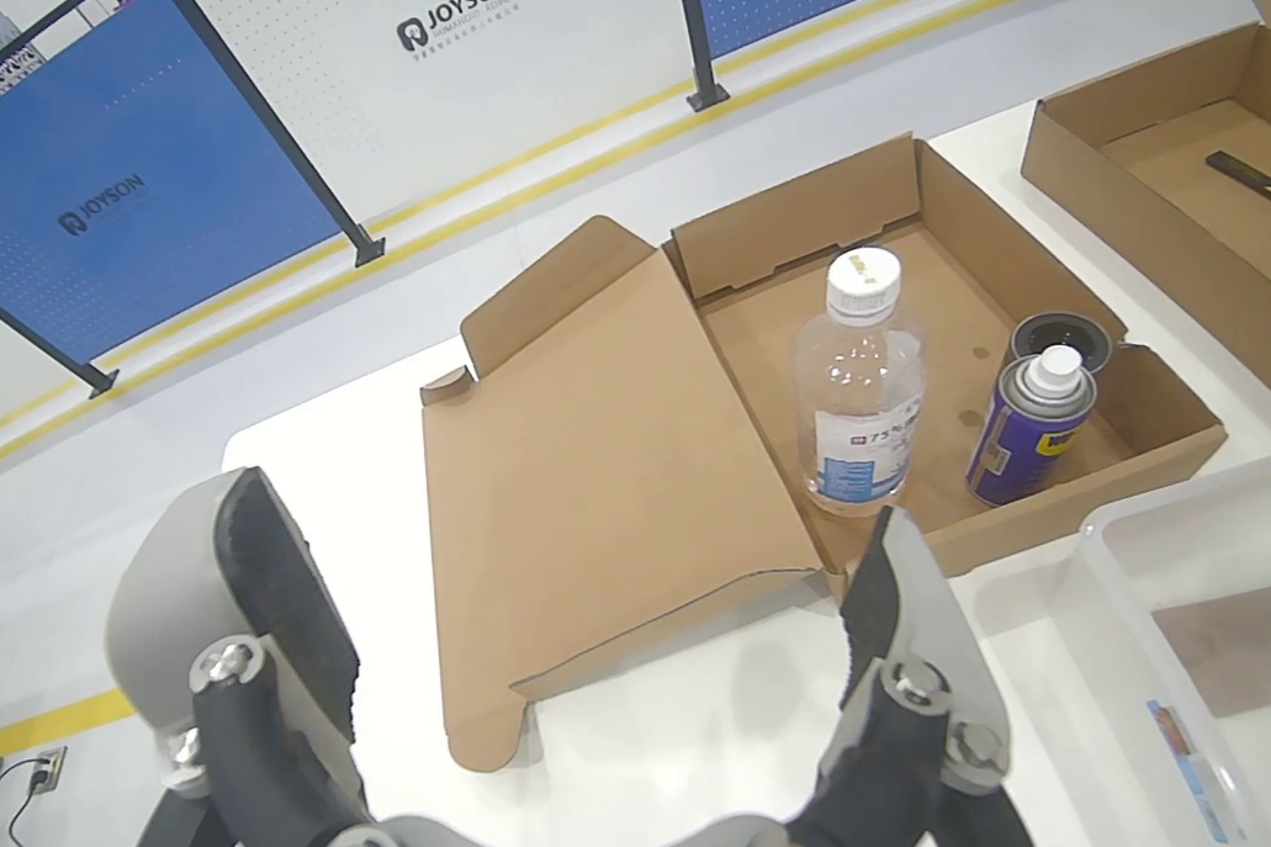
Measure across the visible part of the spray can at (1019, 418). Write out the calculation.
Physical size ≈ 4.4 cm
Endpoints: (993, 401), (1064, 449)
Size in the image = sqrt((1064 - 993)^2 + (449 - 401)^2) = 86 px
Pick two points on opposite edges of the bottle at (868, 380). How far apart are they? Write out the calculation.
Physical size ≈ 6.1 cm
Endpoints: (796, 386), (925, 377)
Size in the image = sqrt((925 - 796)^2 + (386 - 377)^2) = 129 px
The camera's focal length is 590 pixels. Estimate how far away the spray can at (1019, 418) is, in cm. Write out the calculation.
Depth = focal length * physical size / size in the image = 590 * 4.4 / 86 = 30.2 cm
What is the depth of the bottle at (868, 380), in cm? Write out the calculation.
Depth = focal length * physical size / size in the image = 590 * 6.1 / 129 = 27.9 cm
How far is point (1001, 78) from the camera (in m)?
1.712
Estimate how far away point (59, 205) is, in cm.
208.5
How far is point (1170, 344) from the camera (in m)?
0.373
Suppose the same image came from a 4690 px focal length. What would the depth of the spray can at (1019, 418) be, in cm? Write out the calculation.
Depth = focal length * physical size / size in the image = 4690 * 4.4 / 86 = 240.0 cm
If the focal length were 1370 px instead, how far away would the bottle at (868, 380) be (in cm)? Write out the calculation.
Depth = focal length * physical size / size in the image = 1370 * 6.1 / 129 = 64.8 cm
